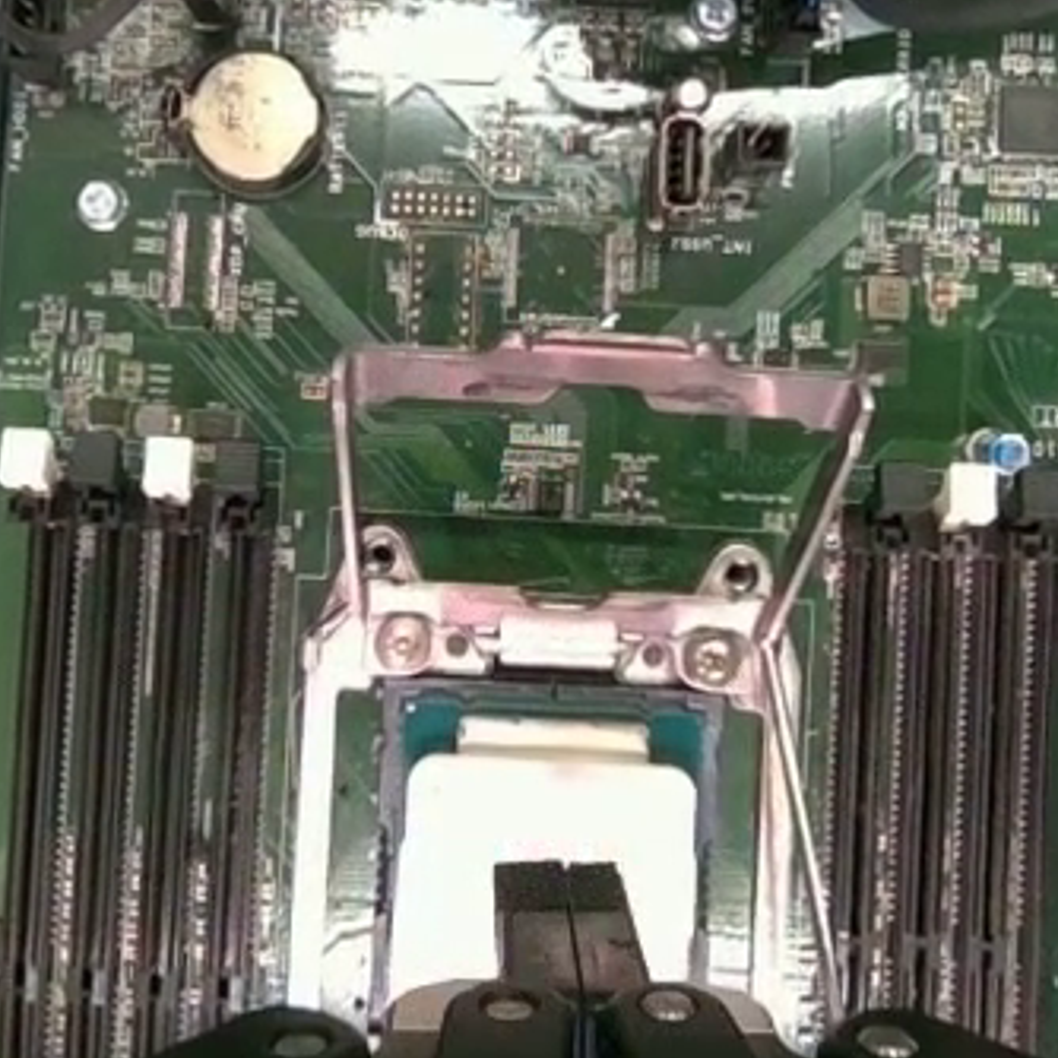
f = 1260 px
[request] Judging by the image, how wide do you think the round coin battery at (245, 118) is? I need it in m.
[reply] Around 0.022 m across.
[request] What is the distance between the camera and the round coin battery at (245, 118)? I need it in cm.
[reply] I'd say 19.2 cm.
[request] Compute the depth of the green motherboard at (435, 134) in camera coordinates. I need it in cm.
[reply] Around 19.8 cm.
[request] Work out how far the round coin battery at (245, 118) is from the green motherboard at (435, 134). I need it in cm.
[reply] That's roughly 2.9 cm.
